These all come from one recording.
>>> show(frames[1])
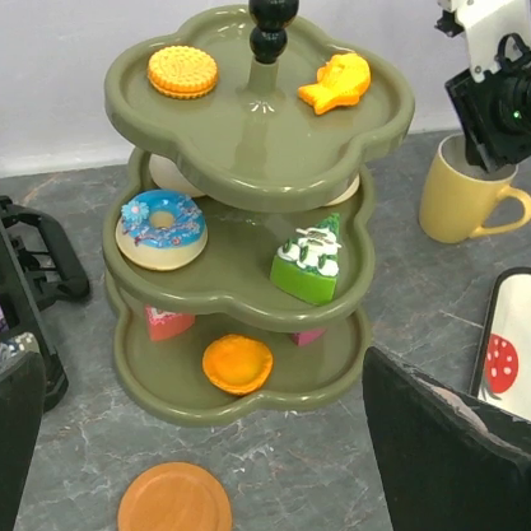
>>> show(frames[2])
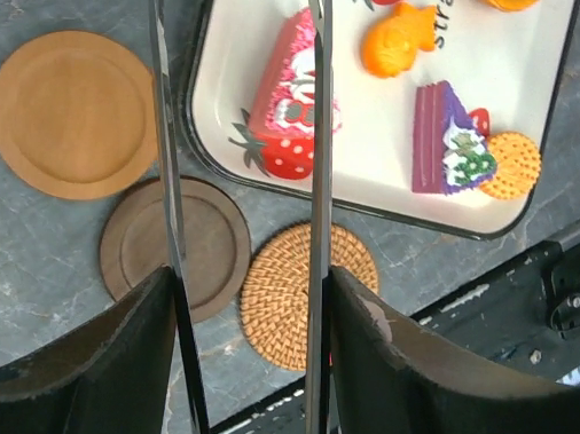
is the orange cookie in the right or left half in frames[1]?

left

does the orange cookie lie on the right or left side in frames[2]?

right

